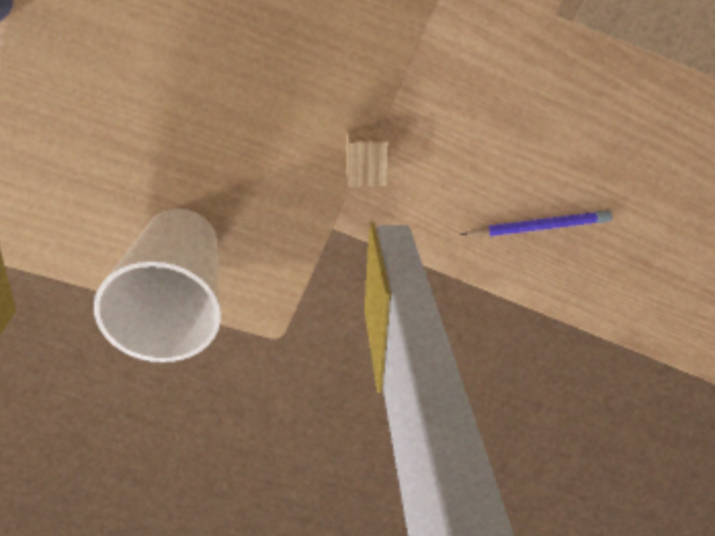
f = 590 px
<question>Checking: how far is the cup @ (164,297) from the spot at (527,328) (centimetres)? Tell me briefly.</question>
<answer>roughly 129 centimeters</answer>
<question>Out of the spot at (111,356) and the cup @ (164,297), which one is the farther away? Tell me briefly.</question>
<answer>The spot at (111,356) is deeper.</answer>
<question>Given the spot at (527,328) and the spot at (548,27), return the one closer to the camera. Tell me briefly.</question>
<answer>The spot at (548,27) is nearer.</answer>
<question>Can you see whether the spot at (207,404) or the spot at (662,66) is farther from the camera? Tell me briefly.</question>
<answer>It would be the spot at (207,404).</answer>
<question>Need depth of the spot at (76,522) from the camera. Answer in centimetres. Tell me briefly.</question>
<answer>Somewhere near 184 centimeters.</answer>
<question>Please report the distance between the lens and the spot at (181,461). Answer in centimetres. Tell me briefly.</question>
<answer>I'd estimate 173 centimeters.</answer>
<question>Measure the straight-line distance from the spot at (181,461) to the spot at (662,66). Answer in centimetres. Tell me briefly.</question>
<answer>Around 166 centimeters, point to point.</answer>
